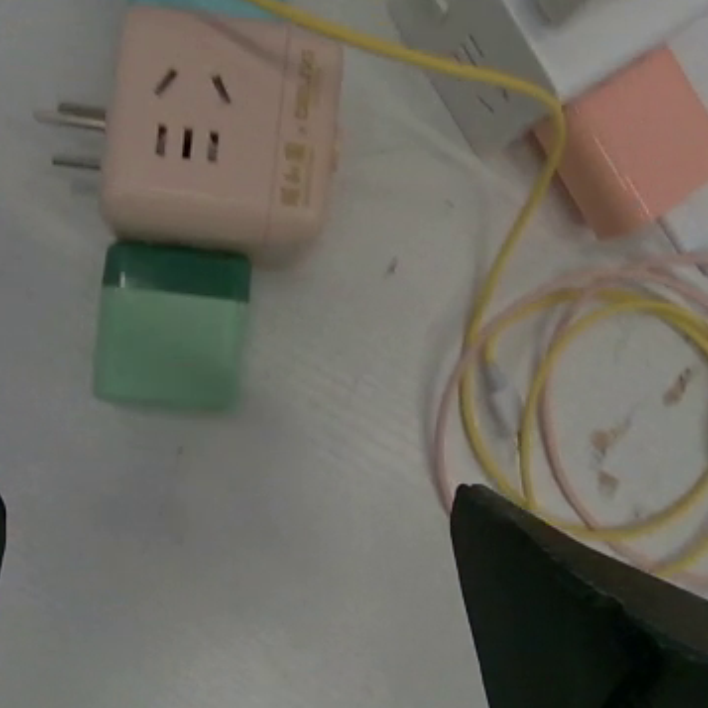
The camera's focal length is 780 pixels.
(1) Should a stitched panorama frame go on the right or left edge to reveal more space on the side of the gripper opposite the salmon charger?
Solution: left
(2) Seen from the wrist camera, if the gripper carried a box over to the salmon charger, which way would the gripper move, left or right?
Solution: right
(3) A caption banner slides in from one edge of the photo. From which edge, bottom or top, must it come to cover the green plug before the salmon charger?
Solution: bottom
